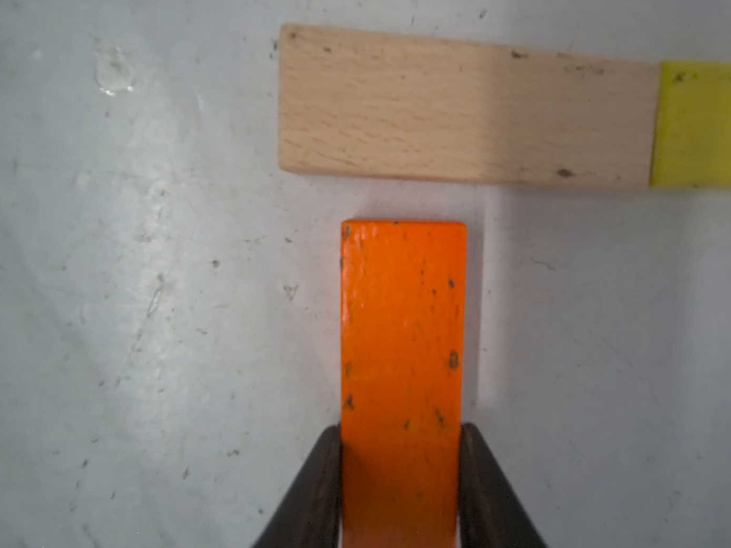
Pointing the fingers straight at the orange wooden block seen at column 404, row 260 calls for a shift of 1mm right and 49mm up.
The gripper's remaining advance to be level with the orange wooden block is 5mm.
